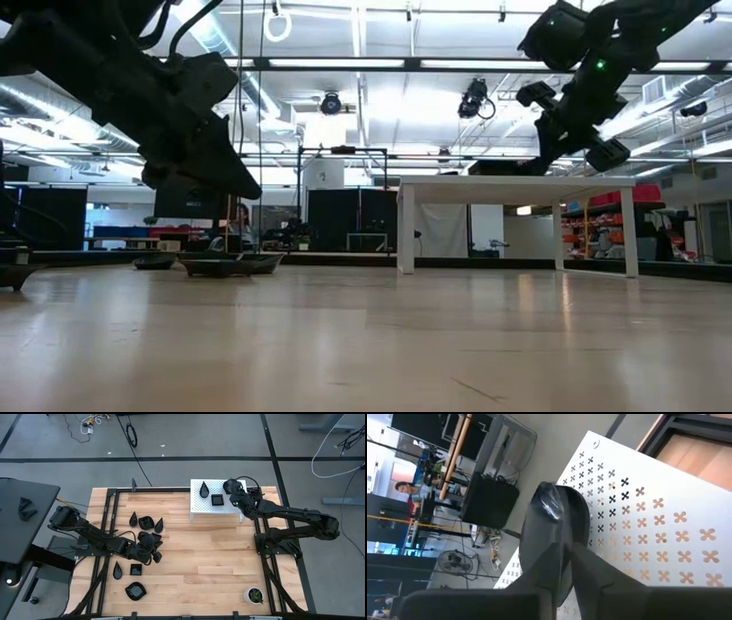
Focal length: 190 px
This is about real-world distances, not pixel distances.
straight-line distance the point at column 581, row 435 to the point at column 682, row 521: 177.4 cm
extra depth of the point at column 656, row 497 over the point at column 704, row 514: 2.2 cm
the point at column 461, row 533 range from camera: 325.7 cm
the point at column 682, row 521 depth from viewpoint: 11.3 cm
